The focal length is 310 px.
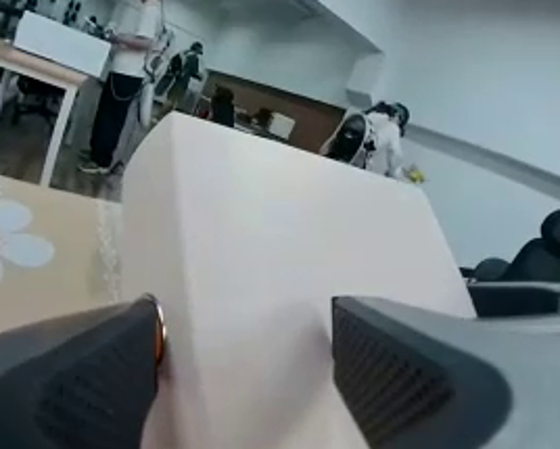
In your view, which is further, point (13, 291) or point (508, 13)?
point (508, 13)

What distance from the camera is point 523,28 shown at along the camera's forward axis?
2.021 metres

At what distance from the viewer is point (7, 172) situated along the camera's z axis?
1546 millimetres

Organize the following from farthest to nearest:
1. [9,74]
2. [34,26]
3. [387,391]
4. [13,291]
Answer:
[9,74]
[34,26]
[13,291]
[387,391]

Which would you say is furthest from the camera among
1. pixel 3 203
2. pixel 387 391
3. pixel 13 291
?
pixel 3 203

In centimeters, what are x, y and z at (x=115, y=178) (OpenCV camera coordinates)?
(-132.8, -33.0, 234.5)

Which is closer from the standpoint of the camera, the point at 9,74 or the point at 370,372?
the point at 370,372

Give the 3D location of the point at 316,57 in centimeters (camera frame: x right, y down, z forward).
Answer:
(55.1, -224.5, 390.5)

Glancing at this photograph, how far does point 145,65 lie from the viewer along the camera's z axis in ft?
6.583

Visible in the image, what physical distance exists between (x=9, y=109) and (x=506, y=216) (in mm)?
4551

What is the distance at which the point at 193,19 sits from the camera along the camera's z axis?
15.175 ft

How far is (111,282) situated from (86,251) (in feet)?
0.197

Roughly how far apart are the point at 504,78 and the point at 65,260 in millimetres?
3083

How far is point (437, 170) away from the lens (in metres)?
2.722

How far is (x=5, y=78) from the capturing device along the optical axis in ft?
6.068

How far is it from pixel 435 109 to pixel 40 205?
3090mm

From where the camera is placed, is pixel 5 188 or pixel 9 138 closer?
pixel 5 188

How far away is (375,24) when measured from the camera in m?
2.717

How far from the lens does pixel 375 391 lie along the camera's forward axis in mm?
91

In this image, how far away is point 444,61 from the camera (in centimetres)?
260.1

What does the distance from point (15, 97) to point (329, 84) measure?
12.190 feet

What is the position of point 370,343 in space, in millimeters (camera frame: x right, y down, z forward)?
(26, 35, 92)

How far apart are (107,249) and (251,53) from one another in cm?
558.6
